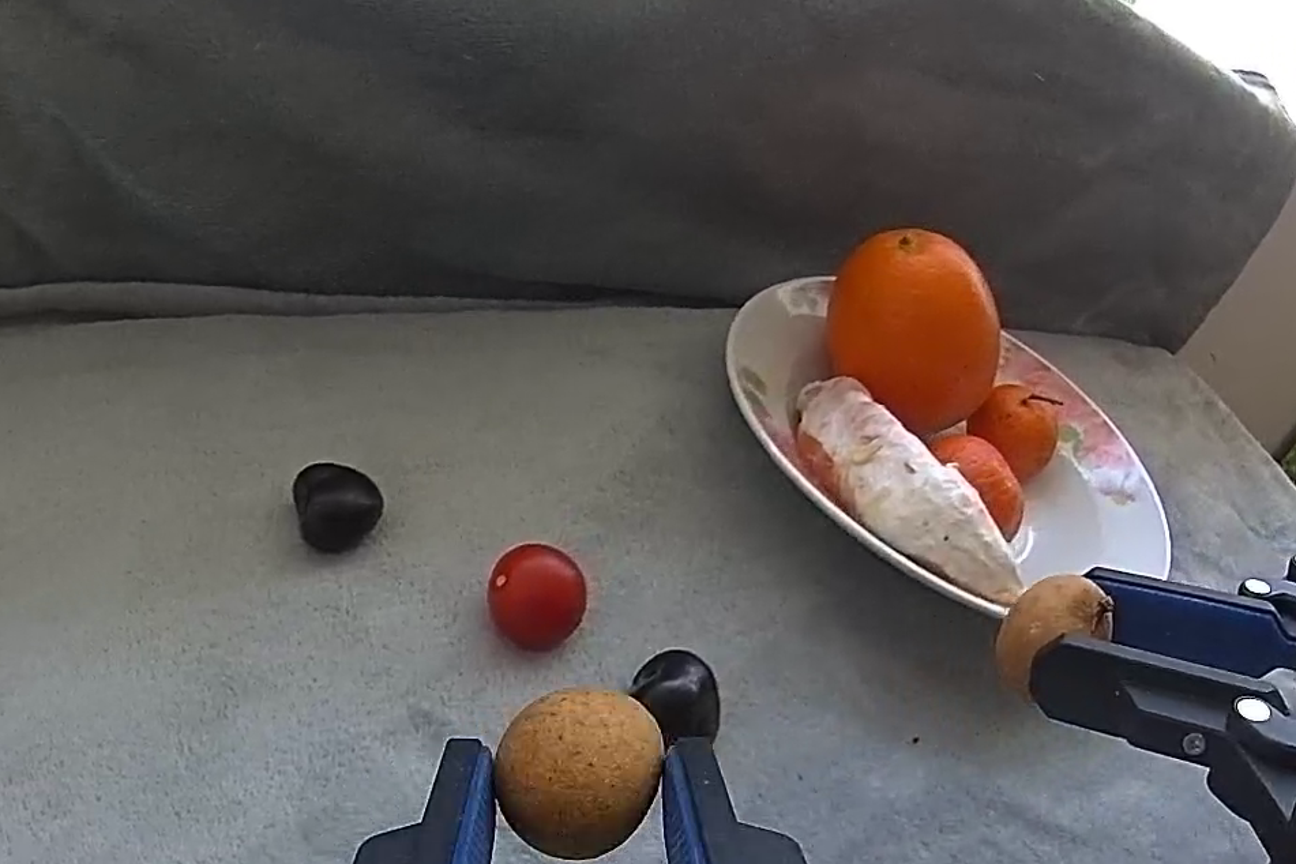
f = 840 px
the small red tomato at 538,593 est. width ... 2.4 cm
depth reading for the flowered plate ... 27.7 cm
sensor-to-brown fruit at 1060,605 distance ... 15.7 cm
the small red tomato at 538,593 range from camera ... 20.0 cm
